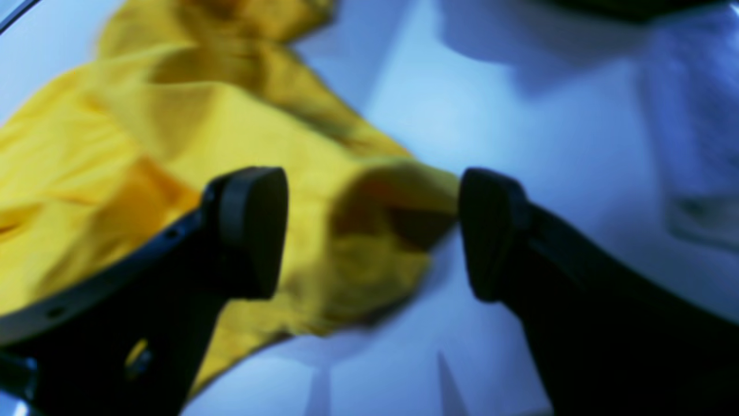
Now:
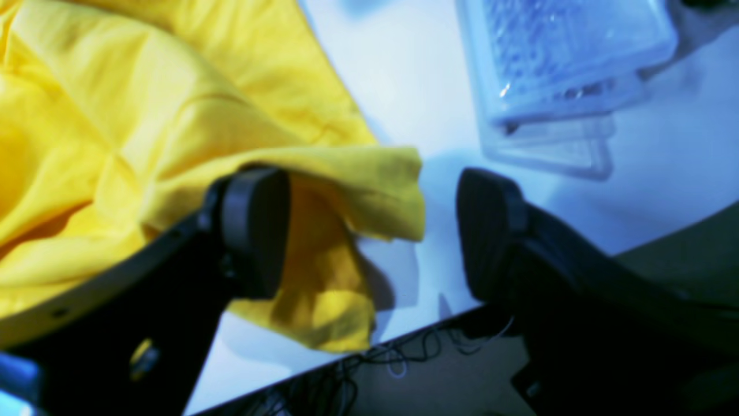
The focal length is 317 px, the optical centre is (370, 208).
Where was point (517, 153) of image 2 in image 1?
[701, 231]
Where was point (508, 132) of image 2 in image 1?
[691, 209]
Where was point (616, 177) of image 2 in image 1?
out of view
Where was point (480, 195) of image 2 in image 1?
on the gripper
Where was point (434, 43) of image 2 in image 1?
[604, 125]
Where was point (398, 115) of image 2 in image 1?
[572, 190]
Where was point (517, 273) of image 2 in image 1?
on the gripper
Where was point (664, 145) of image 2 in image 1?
out of view
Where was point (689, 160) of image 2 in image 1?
out of view
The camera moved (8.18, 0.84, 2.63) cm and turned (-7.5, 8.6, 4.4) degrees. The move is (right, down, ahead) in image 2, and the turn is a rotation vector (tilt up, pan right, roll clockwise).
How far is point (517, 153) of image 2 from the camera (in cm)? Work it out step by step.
Same point in image 1: (701, 231)
Lens distortion: small
Without the rotation = (701, 231) rotated by (7.5, -8.6, -4.4) degrees = (615, 168)
Parallax in x = 615 - 517 = 98 px
Pixels from centre = 615 - 370 = 245 px
Depth = (focal length × move right - pixels from centre × move ahead) / parallax = (317 × 8.18 - 245 × 2.63) / 98 = (2593.06 - 644.35) / 98 = 1948.71 / 98 = 19.9 cm
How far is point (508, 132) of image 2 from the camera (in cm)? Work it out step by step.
Same point in image 1: (691, 209)
Lens distortion: small
Without the rotation = (691, 209) rotated by (7.5, -8.6, -4.4) degrees = (608, 149)
Parallax in x = 608 - 508 = 100 px
Pixels from centre = 608 - 370 = 238 px
Depth = (focal length × move right - pixels from centre × move ahead) / parallax = (317 × 8.18 - 238 × 2.63) / 100 = (2593.06 - 625.94) / 100 = 1967.12 / 100 = 19.7 cm
